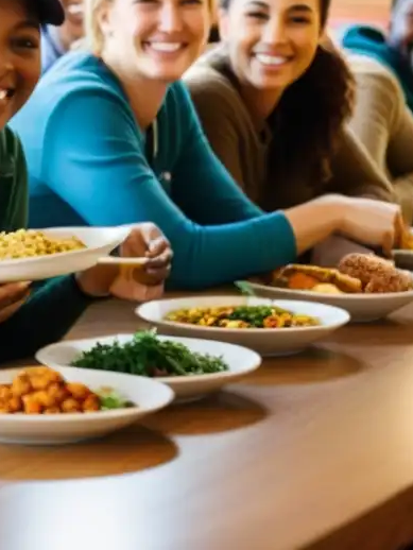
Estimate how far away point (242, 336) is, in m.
2.428
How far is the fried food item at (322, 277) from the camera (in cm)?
286.9
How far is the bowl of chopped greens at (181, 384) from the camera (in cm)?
215.6
